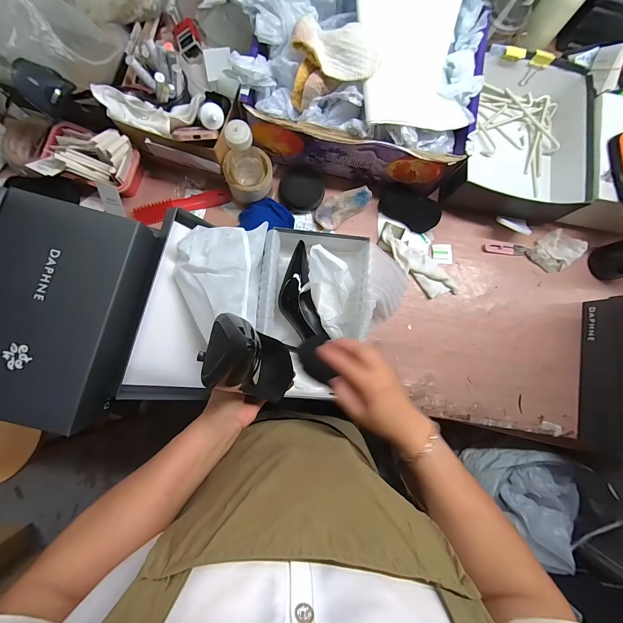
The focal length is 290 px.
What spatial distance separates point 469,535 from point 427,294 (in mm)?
420

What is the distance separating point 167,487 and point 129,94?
2.049ft

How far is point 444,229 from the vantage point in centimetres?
62.8

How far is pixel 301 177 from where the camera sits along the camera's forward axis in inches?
23.86

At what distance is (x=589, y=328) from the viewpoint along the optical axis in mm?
621

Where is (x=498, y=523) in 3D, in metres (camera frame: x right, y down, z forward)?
(0.202, 0.230, 0.318)

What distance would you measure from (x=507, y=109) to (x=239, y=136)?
619 millimetres

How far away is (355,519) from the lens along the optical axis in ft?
0.797

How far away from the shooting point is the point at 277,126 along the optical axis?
0.497 metres

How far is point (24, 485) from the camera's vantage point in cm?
108.6

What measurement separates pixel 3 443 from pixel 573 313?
1250 mm

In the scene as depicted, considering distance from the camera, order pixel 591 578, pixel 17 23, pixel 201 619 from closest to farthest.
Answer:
pixel 201 619 < pixel 17 23 < pixel 591 578

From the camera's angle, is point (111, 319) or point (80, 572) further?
point (111, 319)

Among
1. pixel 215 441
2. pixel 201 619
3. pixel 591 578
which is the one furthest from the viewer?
pixel 591 578

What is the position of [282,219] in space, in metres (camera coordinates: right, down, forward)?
(-0.059, -0.187, 0.593)

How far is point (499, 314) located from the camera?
2.081 ft

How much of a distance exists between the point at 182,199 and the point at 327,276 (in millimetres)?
344

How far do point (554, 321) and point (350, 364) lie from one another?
1.840 feet

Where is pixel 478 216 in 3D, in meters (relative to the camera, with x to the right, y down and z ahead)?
(0.365, -0.207, 0.639)

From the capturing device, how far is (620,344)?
54.7cm

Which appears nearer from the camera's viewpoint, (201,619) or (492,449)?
(201,619)

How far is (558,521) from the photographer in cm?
65.2
